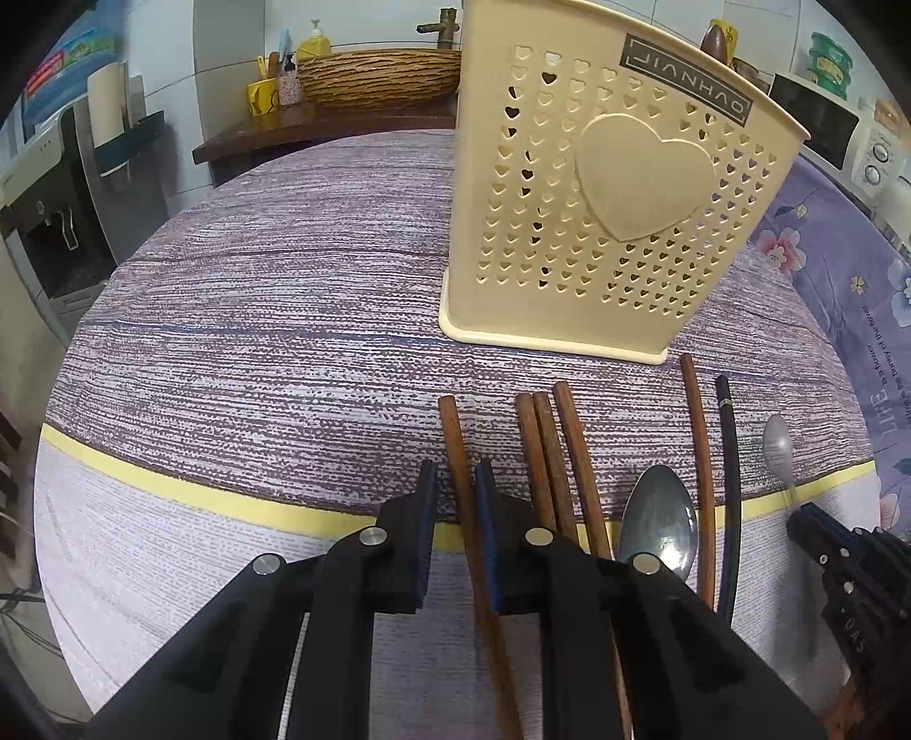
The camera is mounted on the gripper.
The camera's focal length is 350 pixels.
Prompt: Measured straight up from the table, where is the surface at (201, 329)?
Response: Its height is 0 mm.

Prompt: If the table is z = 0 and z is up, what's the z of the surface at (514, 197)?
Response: It's 78 mm up.

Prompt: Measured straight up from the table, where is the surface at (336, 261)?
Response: It's 0 mm up.

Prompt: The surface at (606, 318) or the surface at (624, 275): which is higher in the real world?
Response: It's the surface at (624, 275).

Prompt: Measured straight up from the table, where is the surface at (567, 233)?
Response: Its height is 66 mm.

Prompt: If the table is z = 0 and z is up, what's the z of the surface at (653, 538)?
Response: Its height is 16 mm.

